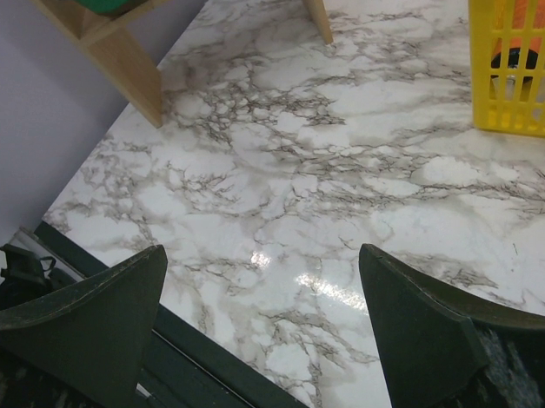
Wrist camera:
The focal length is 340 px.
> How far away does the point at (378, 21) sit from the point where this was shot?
62.7 cm, roughly.
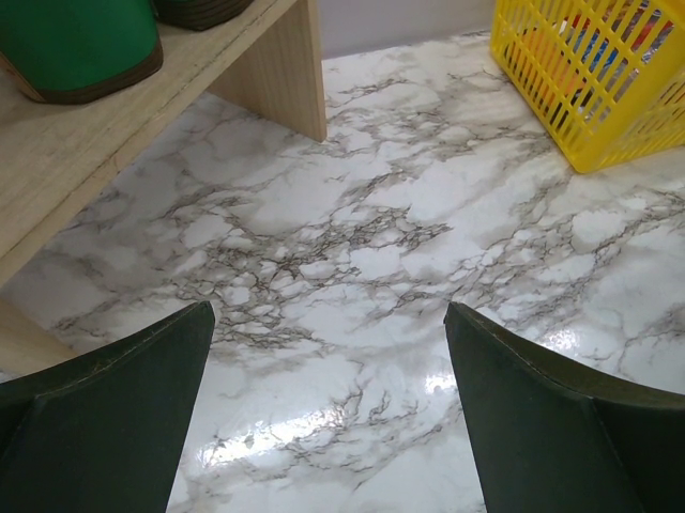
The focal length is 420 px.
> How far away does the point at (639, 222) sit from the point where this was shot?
49.5 cm, roughly.
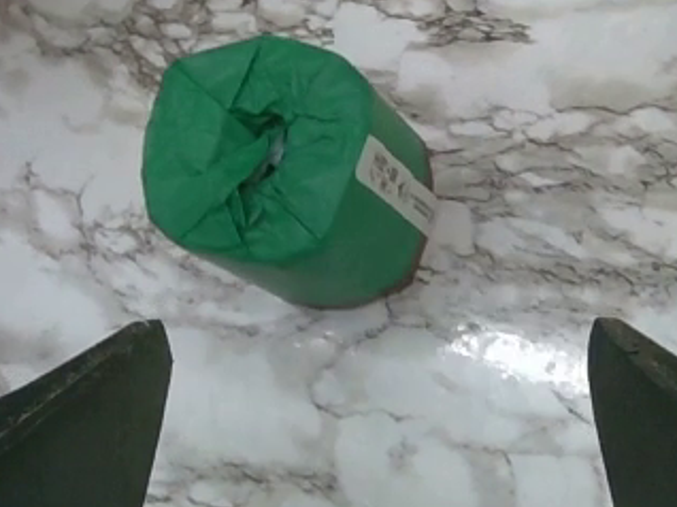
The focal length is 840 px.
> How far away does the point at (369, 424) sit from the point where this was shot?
43.1 cm, roughly.
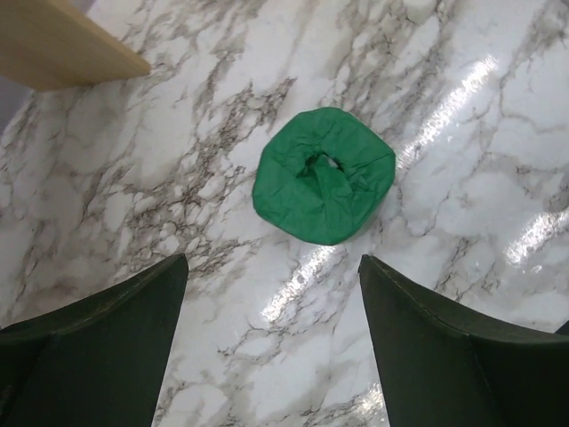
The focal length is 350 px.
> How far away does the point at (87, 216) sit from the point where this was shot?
48.5 cm, roughly.
